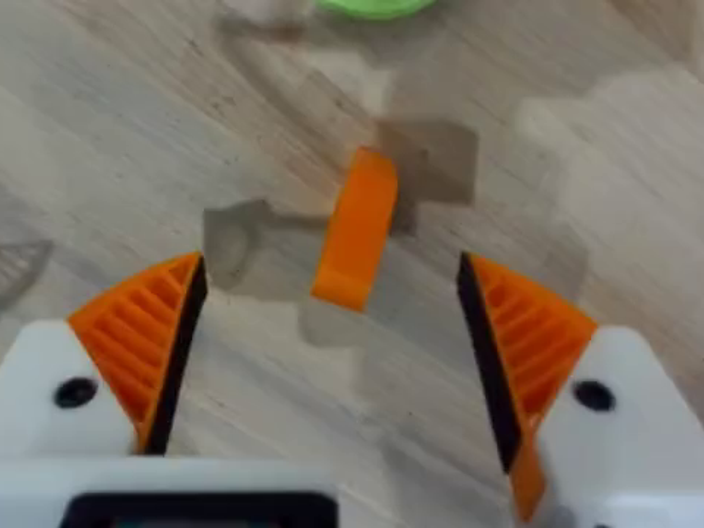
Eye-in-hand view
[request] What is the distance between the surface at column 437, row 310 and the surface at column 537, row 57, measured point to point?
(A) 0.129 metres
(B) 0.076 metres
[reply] (A) 0.129 metres
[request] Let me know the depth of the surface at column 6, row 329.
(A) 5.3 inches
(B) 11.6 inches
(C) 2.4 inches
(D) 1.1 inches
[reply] (B) 11.6 inches
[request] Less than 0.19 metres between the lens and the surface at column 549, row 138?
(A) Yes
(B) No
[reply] (B) No
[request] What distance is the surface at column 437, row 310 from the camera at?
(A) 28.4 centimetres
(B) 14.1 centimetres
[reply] (A) 28.4 centimetres
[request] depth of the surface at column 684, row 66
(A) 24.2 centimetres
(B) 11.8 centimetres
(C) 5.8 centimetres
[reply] (A) 24.2 centimetres
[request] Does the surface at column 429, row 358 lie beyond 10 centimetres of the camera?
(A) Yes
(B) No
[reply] (A) Yes
